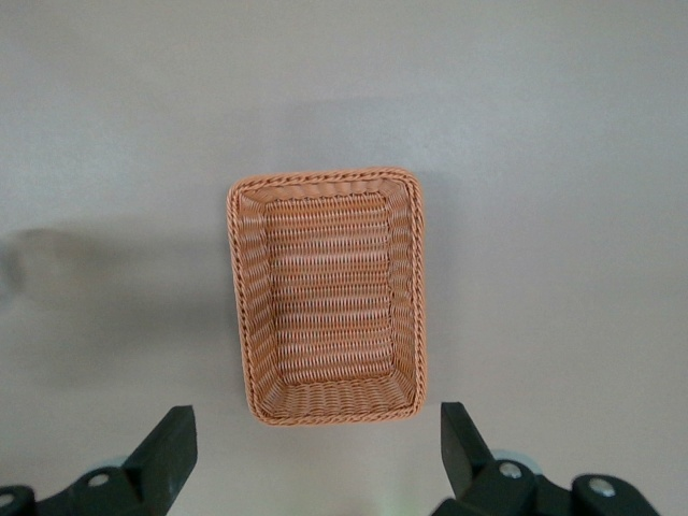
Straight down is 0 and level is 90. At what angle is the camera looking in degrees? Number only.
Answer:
10
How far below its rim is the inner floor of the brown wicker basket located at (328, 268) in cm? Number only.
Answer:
6
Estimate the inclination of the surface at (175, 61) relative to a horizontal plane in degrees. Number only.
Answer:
0
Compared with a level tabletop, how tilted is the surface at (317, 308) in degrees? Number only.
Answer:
1
